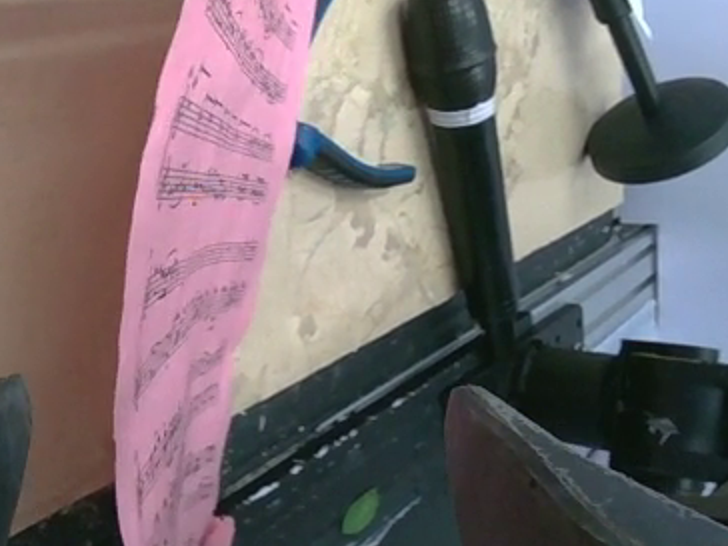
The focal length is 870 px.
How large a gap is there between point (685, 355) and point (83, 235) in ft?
1.22

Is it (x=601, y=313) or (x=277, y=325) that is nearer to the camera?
(x=277, y=325)

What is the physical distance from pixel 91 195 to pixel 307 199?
0.419 feet

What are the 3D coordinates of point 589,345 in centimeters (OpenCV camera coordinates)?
(17.8, 5.7, 71.5)

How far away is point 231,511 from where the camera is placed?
0.38 meters

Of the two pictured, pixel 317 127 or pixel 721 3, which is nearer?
pixel 317 127

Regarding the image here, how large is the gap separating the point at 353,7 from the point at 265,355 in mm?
177

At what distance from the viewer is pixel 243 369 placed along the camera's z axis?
381mm

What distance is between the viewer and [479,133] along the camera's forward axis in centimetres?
47.1

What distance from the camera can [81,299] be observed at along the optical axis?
305mm

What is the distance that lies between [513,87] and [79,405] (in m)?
0.38

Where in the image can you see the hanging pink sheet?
[191,271]

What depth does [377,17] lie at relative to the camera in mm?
444

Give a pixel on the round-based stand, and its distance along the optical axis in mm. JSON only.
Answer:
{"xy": [665, 131], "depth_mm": 639}

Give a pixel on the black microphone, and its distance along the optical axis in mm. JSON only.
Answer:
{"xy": [471, 151], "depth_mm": 475}

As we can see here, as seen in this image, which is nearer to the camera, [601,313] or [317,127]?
[317,127]

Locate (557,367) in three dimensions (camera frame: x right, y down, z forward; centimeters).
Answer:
(12.2, 6.0, 57.0)

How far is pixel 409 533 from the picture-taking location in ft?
1.63

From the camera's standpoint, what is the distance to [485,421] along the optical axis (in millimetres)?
125

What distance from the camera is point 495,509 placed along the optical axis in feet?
0.39
